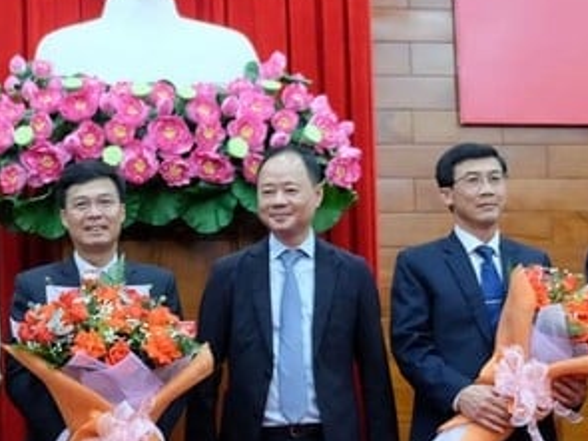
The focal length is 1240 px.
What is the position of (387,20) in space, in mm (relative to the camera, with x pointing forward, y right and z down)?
(4513, 328, -708)

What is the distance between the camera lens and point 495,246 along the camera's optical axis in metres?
3.05

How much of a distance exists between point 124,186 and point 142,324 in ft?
2.21

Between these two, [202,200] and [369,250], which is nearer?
[202,200]

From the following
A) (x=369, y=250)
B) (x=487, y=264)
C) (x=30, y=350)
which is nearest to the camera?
(x=30, y=350)

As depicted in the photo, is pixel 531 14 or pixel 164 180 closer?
pixel 164 180

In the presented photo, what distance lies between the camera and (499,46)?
4.55m

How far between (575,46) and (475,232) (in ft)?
5.89

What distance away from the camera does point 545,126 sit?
15.1 feet

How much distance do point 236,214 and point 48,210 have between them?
0.53 metres

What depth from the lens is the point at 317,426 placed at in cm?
288

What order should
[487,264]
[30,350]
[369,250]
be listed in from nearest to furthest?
[30,350]
[487,264]
[369,250]

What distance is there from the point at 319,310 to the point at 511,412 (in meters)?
0.50

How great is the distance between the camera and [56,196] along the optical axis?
326 cm

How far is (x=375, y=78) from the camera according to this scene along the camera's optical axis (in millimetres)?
4474

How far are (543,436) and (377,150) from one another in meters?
1.68

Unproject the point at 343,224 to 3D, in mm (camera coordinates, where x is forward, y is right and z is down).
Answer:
(4320, 169, 15)

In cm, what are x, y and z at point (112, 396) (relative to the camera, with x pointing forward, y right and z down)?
(260, -39, 37)

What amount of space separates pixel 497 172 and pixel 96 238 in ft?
3.16

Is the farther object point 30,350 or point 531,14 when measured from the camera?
point 531,14

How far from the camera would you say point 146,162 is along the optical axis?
10.8ft

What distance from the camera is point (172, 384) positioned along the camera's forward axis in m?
2.64

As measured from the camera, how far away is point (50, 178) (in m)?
3.37
